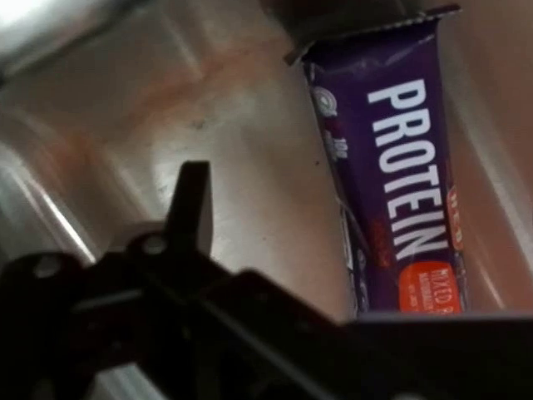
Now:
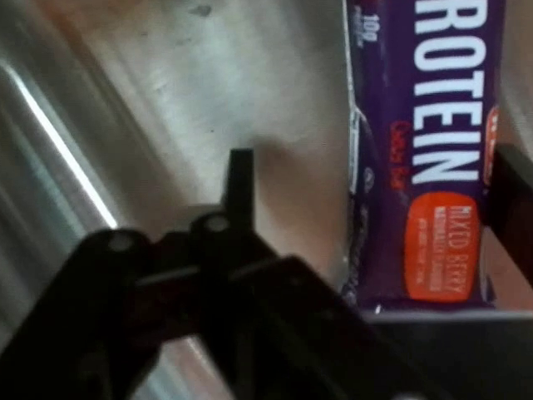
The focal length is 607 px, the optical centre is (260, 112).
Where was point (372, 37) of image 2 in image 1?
[344, 154]
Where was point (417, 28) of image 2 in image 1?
[377, 142]
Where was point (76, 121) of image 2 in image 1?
[91, 221]
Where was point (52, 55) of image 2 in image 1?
[70, 167]
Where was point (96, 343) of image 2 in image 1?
on the gripper
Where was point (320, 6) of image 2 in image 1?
[294, 119]
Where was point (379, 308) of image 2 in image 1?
hidden
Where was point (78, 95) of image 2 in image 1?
[93, 199]
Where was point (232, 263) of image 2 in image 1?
on the gripper
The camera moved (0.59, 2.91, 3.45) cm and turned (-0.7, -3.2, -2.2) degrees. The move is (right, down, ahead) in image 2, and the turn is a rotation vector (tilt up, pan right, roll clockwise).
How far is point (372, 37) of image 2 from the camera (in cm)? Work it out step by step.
In image 1: (344, 154)
Lens distortion: small
With the camera's turn undone = (344, 154) rotated by (0.7, 3.2, 2.2) degrees = (377, 151)
Shift in y = 151 − 37 = 114 px
Pixels from centre = 151 − 112 = 39 px
Depth = (focal length × move down − pixels from centre × move ahead) ÷ shift = (607 × 2.91 − 39 × 3.45) ÷ 114 = (1766.37 − 134.55) ÷ 114 = 1631.82 ÷ 114 = 14.3 cm
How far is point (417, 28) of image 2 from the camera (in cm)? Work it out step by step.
In image 1: (377, 142)
Lens distortion: small
With the camera's turn undone = (377, 142) rotated by (0.7, 3.2, 2.2) degrees = (411, 140)
Shift in y = 140 − 28 = 112 px
Pixels from centre = 140 − 112 = 28 px
Depth = (focal length × move down − pixels from centre × move ahead) ÷ shift = (607 × 2.91 − 28 × 3.45) ÷ 112 = (1766.37 − 96.6) ÷ 112 = 1669.77 ÷ 112 = 14.9 cm
